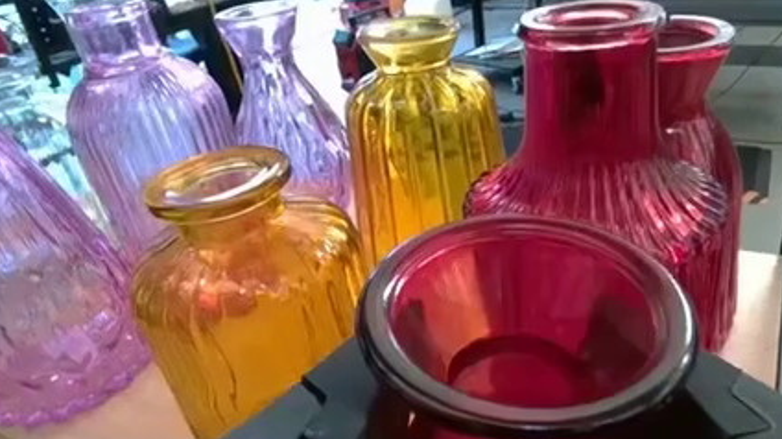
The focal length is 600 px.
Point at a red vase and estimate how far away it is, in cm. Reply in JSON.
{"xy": [591, 172], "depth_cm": 14.1}
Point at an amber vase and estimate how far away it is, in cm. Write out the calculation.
Position in the image: (249, 281)
Edge pixels: (142, 329), (349, 223)
Size in the image = sqrt((349 - 142)**2 + (329 - 223)**2) = 233 px
True size ~ 5.8 cm
Distance = focal length * true size / size in the image = 600 * 5.8 / 233 = 14.9 cm
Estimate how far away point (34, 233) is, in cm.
20.6
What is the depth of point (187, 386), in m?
0.155
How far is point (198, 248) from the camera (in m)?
0.146
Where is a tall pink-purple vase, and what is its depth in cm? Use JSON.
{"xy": [21, 270], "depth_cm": 20.3}
